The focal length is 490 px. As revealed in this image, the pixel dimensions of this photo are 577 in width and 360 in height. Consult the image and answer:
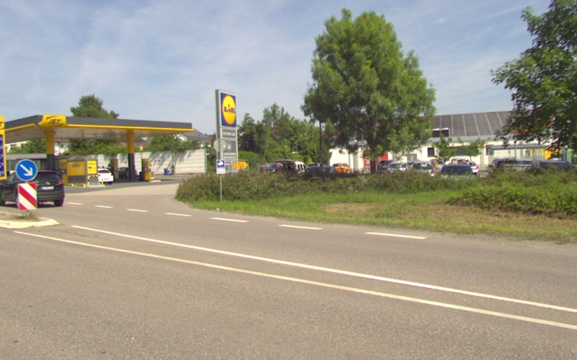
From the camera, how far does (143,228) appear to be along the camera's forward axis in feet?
44.3

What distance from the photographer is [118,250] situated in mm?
9370

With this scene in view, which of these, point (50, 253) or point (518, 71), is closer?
point (50, 253)

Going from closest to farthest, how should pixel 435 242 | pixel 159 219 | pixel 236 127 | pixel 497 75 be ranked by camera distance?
1. pixel 435 242
2. pixel 159 219
3. pixel 497 75
4. pixel 236 127

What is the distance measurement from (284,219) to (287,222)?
2.22 feet

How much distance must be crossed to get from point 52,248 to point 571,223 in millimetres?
12580

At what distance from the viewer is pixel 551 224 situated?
42.5ft

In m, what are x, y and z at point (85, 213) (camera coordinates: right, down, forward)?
(-8.01, 1.29, 19.00)

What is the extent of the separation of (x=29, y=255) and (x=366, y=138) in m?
16.0

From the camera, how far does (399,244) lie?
9.76 metres

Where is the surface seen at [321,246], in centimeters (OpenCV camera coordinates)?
(64, 126, 951)

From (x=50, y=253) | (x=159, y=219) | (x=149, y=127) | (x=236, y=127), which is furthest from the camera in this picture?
(x=149, y=127)

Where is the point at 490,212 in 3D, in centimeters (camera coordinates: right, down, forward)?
(612, 96, 1494)

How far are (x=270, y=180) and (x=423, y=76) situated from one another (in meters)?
8.75

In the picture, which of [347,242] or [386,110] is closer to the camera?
[347,242]

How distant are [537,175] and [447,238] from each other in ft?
34.8

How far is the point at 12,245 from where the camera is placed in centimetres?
1019

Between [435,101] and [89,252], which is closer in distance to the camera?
[89,252]

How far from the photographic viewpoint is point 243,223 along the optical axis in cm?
1445

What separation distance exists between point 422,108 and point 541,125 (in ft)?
15.3

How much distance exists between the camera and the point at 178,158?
6626 centimetres

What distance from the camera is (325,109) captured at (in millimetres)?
20174

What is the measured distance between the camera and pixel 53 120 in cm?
4011
